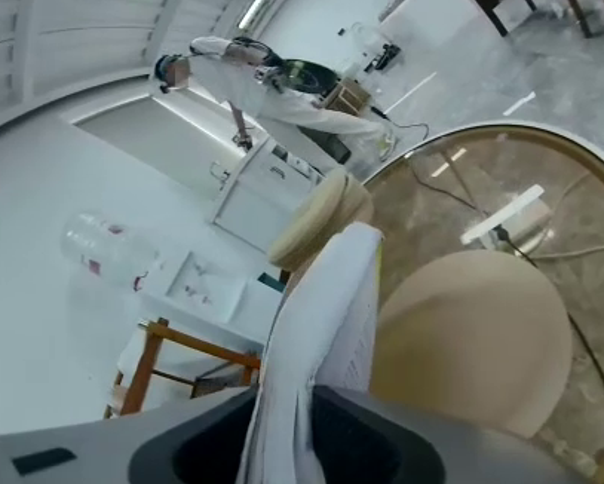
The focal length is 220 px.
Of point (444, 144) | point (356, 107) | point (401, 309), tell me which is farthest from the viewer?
point (356, 107)

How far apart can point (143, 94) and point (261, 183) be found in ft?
9.409

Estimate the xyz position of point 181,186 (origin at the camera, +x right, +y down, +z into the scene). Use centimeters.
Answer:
(-99.3, -49.3, 175.9)

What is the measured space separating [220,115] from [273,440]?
13.826 feet

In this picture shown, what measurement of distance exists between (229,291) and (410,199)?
2.788 ft

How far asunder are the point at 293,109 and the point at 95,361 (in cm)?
185.7

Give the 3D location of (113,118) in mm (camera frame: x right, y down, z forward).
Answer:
(-2132, -1544, 2048)

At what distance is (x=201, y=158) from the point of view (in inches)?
98.51

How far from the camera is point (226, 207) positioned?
161.8 centimetres

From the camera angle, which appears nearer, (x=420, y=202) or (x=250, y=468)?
(x=250, y=468)

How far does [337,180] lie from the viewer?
1.184 ft

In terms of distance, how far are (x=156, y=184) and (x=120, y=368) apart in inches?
63.08

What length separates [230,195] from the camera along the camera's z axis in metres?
1.557

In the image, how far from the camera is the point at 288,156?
2.183 meters

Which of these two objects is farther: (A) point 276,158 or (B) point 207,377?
(A) point 276,158

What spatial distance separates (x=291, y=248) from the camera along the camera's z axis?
0.383m

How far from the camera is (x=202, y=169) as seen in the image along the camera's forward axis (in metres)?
2.365

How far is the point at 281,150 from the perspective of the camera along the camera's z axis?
2.168m

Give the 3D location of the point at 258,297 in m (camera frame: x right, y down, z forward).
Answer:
(-0.213, 0.272, 1.074)

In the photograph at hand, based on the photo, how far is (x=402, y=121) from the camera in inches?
68.72

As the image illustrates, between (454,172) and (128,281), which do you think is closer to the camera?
(454,172)

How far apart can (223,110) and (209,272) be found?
3.668 m

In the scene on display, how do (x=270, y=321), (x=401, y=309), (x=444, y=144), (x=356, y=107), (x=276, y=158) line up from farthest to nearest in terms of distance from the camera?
(x=356, y=107) → (x=276, y=158) → (x=270, y=321) → (x=401, y=309) → (x=444, y=144)
